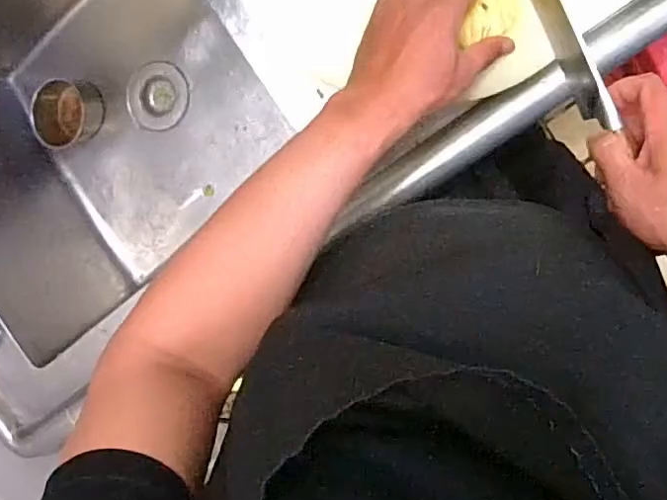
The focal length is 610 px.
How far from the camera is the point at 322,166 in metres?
0.42

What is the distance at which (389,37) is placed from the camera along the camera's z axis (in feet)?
1.44

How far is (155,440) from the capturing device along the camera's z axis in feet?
1.01

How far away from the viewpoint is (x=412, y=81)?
42.9cm

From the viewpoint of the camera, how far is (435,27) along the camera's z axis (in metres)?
0.43

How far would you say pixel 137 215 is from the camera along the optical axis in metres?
1.08

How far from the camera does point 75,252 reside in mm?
1017
